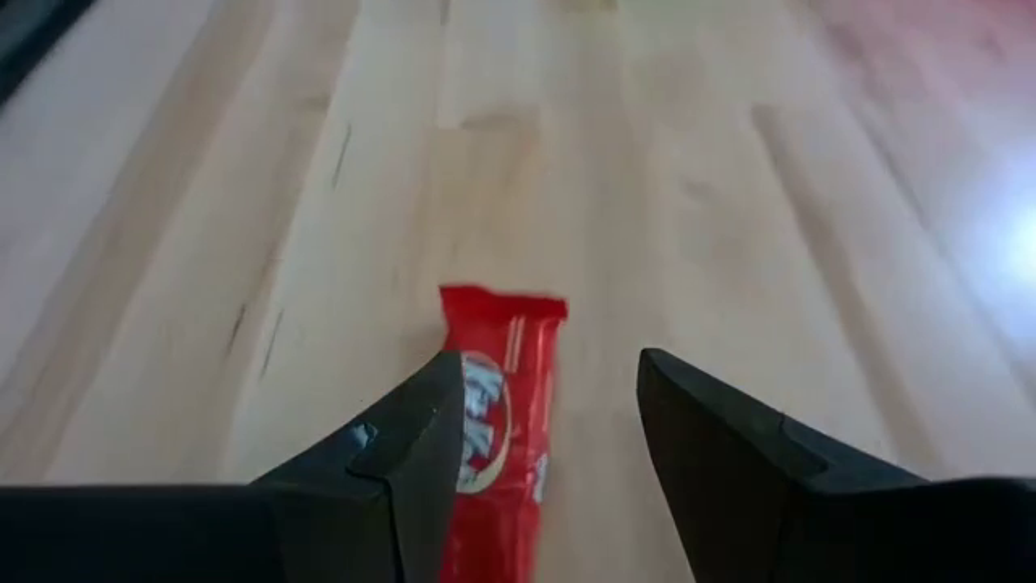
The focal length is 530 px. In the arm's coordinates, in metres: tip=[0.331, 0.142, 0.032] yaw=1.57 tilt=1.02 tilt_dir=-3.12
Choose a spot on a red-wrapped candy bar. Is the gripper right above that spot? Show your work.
Red-wrapped candy bar: pixel (505, 389)
Where the gripper would land: (561, 450)
Gap right in the image ≈ -0.014 m
Gap up in the image ≈ 0.011 m
Image right, in the arm's axes = (cos(yaw), sin(yaw)) = (cos(1.57), sin(1.57)) = (0.001, 1.000)
Image up, in the arm's axes = (-sin(yaw), cos(yaw)) = (-1.000, 0.001)
Move = gap right * image right + gap up * image up = -0.014 * (0.001, 1.000) + 0.011 * (-1.000, 0.001) = (-0.011, -0.014) m
Target = tip + move = (0.331, 0.142) + (-0.011, -0.014) = (0.320, 0.128) m
Distance to move = sqrt((-0.011)^2 + (-0.014)^2) = 0.018 m
Lined up (within 0.02 m)? 0.018 < 0.02, so yes
